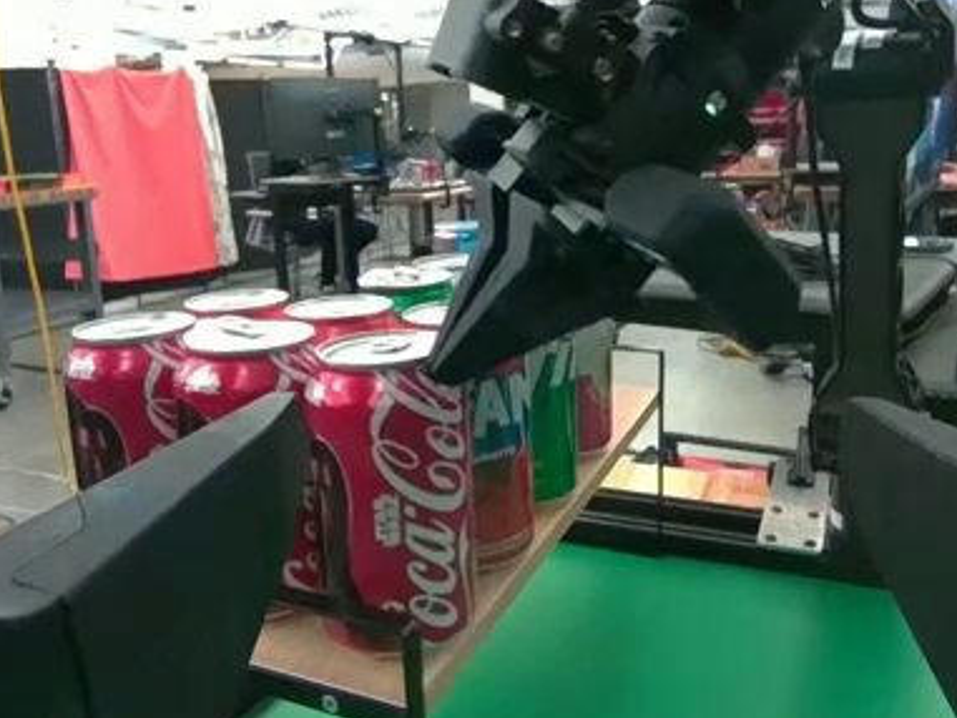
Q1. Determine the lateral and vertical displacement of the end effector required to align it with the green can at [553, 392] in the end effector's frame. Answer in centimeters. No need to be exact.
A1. 2 cm to the right / 14 cm down

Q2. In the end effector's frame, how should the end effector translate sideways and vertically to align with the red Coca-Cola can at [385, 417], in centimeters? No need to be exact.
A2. 5 cm to the left / 9 cm down

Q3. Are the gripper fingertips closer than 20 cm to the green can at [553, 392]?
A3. no

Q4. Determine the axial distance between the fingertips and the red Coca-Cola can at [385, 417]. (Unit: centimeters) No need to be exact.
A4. 17 cm

